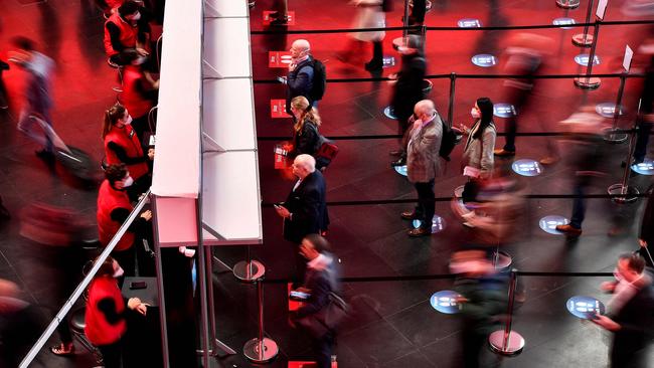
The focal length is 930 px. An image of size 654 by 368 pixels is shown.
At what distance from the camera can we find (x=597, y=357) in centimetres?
925

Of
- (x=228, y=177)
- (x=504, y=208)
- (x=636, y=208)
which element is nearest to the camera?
(x=228, y=177)

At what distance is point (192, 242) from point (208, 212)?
29.5 inches

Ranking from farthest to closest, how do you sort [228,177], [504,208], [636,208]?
[636,208]
[504,208]
[228,177]

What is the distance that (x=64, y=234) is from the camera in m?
8.85

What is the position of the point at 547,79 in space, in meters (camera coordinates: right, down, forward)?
(3.26, -1.54, 13.72)

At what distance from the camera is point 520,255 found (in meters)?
10.6

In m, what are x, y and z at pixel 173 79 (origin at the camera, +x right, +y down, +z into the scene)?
(-1.28, -0.87, 7.75)

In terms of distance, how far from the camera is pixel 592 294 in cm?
1005

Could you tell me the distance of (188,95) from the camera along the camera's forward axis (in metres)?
7.51

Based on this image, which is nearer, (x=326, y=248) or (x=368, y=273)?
(x=326, y=248)

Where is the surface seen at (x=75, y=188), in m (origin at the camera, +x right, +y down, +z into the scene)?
(-3.16, 0.06, 11.70)

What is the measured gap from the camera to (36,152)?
1227 cm

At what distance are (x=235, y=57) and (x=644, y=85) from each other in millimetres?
5146

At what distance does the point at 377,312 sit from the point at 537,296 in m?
1.75

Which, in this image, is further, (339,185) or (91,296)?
(339,185)

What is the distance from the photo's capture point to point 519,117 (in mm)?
12773

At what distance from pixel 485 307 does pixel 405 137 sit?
2968mm

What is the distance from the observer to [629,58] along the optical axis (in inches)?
489

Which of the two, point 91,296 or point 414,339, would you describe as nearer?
point 91,296

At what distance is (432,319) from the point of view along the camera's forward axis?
9758mm

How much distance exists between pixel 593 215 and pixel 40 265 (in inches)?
254

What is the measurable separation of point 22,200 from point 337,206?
12.7 ft
